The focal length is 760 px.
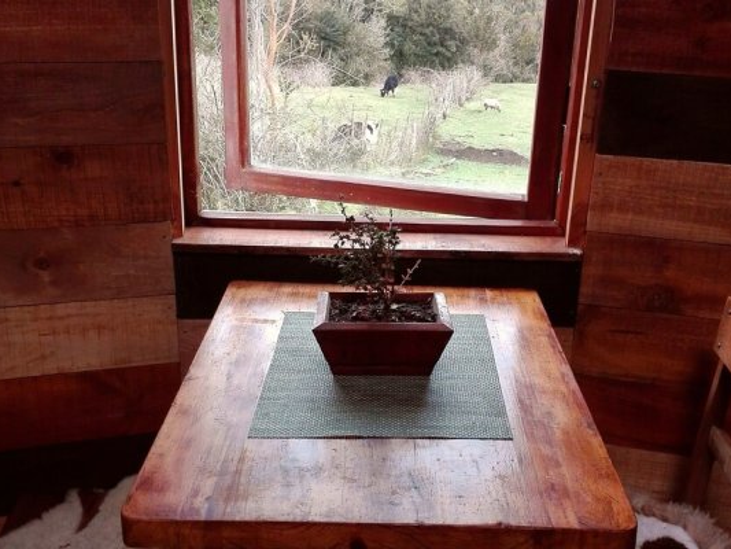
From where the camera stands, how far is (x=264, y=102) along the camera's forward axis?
1.96m

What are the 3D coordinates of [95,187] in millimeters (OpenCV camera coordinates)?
(-642, -207, 1810)

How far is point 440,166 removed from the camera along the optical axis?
2.01m

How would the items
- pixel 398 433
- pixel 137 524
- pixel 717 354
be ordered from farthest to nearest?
1. pixel 717 354
2. pixel 398 433
3. pixel 137 524

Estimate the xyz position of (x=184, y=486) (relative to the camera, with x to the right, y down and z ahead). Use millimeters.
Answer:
(-261, 306, 1098)

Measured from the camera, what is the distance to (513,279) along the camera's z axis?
1899 millimetres

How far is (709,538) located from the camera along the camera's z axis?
1.60 m

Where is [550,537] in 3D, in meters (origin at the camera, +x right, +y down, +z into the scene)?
(0.25, 0.35, 1.02)

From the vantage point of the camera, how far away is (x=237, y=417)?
50.2 inches

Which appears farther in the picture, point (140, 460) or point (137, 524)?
point (140, 460)

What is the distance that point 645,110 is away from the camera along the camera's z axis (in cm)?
174

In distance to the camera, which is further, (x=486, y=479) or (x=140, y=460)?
(x=140, y=460)

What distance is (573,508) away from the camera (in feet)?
3.46

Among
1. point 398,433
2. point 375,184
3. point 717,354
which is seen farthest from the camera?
point 375,184

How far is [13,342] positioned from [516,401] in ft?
4.15

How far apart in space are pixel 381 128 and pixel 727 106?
815mm

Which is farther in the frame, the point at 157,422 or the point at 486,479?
the point at 157,422

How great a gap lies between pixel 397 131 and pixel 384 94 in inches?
3.9

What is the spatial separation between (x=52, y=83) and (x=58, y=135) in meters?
0.12

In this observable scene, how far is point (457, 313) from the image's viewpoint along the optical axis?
5.60ft

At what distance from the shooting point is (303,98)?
1.96m

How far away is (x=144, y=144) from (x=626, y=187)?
1144 millimetres

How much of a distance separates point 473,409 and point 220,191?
3.46 feet
